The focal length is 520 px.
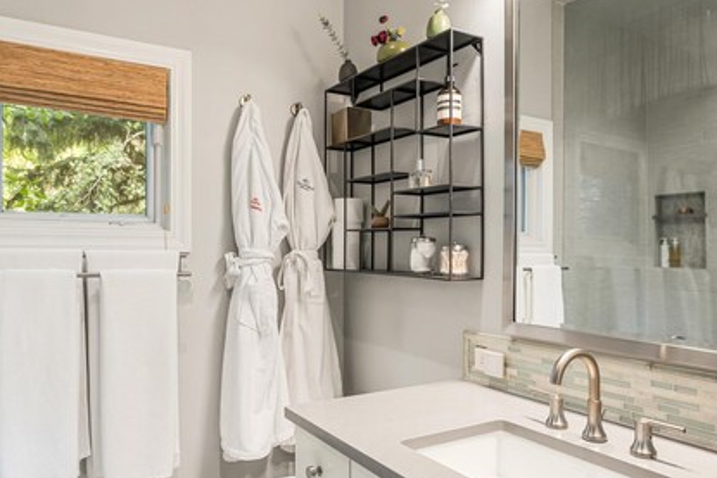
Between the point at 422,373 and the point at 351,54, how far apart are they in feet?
4.55

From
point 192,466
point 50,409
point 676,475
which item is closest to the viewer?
point 676,475

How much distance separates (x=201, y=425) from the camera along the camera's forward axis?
1.95 m

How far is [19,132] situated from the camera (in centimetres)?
170

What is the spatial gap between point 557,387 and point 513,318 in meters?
0.38

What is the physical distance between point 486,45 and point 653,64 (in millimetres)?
543

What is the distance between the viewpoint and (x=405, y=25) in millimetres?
1976

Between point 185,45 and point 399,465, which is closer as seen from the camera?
point 399,465

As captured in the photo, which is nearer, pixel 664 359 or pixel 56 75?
pixel 664 359

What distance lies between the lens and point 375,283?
2.13 m

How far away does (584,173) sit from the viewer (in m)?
1.36

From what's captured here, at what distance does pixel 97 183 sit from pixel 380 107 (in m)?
1.09

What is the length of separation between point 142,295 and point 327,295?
2.68ft

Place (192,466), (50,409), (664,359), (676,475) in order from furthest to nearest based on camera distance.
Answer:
(192,466) → (50,409) → (664,359) → (676,475)

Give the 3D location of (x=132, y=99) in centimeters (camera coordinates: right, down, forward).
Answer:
(-80, -49, 180)

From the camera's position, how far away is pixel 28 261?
157 cm

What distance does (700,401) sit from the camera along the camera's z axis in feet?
3.58

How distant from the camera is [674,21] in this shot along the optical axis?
1170 mm

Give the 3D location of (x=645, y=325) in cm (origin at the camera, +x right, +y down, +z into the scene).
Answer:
(64, 19, 120)

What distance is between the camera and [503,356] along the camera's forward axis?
151 centimetres

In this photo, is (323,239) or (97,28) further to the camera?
(323,239)

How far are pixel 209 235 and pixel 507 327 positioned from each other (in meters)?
1.13

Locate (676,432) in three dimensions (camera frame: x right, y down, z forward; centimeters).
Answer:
(64, 39, 109)
